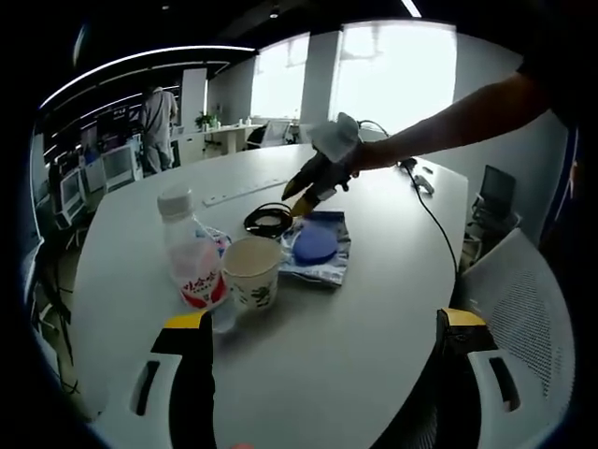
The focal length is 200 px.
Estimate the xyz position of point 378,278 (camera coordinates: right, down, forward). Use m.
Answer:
(0.101, 0.080, 0.313)

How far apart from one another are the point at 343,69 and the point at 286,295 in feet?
10.487

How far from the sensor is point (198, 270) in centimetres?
14.7

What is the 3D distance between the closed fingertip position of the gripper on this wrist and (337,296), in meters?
0.162

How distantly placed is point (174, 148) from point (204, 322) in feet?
10.371

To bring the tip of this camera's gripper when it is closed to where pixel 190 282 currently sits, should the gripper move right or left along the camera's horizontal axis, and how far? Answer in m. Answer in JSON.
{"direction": "left", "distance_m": 0.111}

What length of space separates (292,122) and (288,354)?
3.455m

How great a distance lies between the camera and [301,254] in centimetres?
33.2

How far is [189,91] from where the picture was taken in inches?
132.17

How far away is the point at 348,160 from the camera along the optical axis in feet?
1.005

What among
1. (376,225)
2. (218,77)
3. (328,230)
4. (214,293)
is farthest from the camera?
(218,77)

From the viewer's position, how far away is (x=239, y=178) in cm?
65.4

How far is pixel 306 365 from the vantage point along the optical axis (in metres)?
0.186

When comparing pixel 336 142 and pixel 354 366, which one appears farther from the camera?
pixel 336 142

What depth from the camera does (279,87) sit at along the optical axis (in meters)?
3.090

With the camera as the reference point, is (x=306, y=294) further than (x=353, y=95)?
No

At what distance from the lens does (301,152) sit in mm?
1072

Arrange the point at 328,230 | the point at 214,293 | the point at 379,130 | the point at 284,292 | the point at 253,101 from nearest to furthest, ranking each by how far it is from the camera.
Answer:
the point at 214,293 → the point at 284,292 → the point at 328,230 → the point at 379,130 → the point at 253,101

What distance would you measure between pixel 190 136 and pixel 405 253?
3216 millimetres

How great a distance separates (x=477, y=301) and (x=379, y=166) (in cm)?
30.8

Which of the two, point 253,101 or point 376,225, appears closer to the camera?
point 376,225

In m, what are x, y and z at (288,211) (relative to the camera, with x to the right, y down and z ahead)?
(-0.072, -0.044, 0.472)

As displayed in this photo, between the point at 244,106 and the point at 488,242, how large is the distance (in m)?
5.310

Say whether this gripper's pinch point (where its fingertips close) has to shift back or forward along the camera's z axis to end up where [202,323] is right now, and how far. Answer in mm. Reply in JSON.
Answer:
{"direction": "back", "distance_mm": 44}

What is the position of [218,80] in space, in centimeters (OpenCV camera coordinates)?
(-306.5, -455.8, 418.9)

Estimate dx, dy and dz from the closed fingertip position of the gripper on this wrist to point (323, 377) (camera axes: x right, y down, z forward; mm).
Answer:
(9, 111, 50)

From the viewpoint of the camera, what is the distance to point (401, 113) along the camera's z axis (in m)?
2.054
